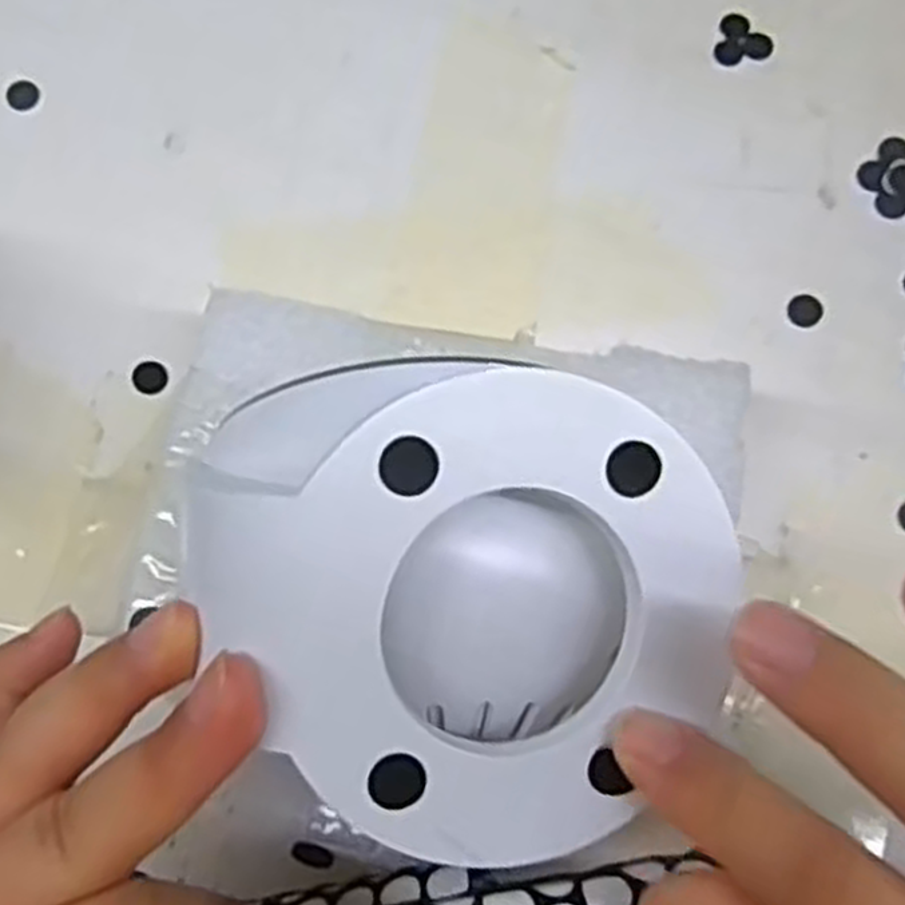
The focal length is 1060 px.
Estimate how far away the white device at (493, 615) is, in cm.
20.8
